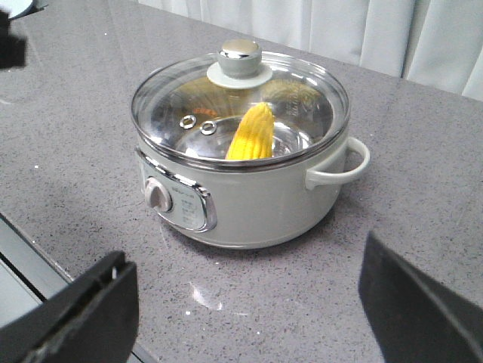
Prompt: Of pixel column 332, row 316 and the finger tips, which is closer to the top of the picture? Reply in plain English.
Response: The finger tips are closer to the top edge than pixel column 332, row 316.

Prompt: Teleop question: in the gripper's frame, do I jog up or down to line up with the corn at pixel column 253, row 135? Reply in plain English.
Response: In the tool frame, pointing straight at the corn at pixel column 253, row 135 requires the gripper to move down.

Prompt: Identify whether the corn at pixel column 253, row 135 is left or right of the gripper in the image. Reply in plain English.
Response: Relative to the gripper, the corn at pixel column 253, row 135 is on the right.

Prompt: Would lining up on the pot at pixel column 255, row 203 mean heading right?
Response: Yes.

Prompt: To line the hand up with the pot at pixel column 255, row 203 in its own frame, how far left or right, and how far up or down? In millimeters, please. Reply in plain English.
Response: The in-plane displacement from the gripper axis to the pot at pixel column 255, row 203 amounts to 11 mm right and 82 mm down.

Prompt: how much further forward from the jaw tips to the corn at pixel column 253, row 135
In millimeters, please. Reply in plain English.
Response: The fingertips would come level with the corn at pixel column 253, row 135 after a forward move of 331 mm.

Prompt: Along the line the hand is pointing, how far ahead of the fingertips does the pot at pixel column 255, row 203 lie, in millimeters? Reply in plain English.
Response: Along the gripper's pointing direction, the pot at pixel column 255, row 203 lies ahead of the fingertips by 226 mm.

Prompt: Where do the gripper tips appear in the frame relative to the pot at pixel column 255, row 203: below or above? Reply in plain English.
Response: The gripper tips appear below the pot at pixel column 255, row 203 in the frame.

